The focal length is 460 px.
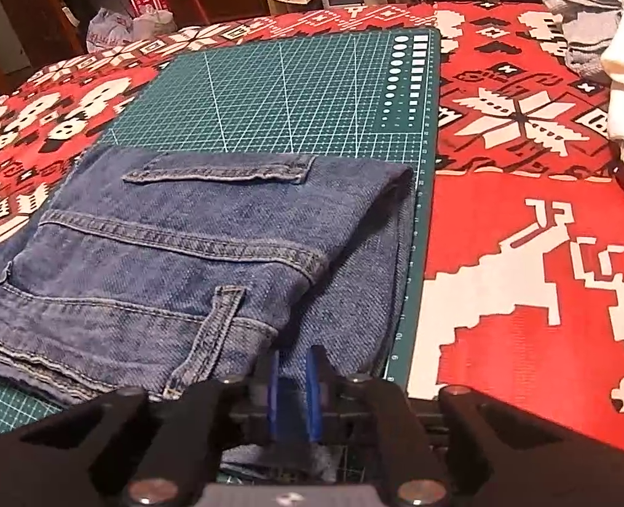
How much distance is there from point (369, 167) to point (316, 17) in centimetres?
34.6

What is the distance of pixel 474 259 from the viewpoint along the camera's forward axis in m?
0.21

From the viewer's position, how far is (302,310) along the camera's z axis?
0.19 m

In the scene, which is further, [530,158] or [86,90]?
[86,90]

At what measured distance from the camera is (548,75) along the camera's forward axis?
1.018 feet

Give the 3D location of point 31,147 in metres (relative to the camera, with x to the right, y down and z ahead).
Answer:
(-0.298, -0.114, 0.413)

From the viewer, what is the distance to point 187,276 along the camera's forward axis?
19.7 centimetres

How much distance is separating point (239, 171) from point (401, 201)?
0.282ft

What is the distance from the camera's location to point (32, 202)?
1.112 ft

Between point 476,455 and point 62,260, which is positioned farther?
point 62,260

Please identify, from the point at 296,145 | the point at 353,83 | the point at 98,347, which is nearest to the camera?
the point at 98,347

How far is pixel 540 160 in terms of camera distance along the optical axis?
0.816 ft

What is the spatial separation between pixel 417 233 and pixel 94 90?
44.3 centimetres

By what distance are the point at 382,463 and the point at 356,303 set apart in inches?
5.05

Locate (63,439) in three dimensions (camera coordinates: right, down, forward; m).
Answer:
(-0.042, 0.032, 0.064)

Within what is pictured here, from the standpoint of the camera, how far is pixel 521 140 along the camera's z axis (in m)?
0.26

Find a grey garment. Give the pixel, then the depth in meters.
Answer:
(583,22), 0.305 meters

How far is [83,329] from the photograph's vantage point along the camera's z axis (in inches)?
7.39
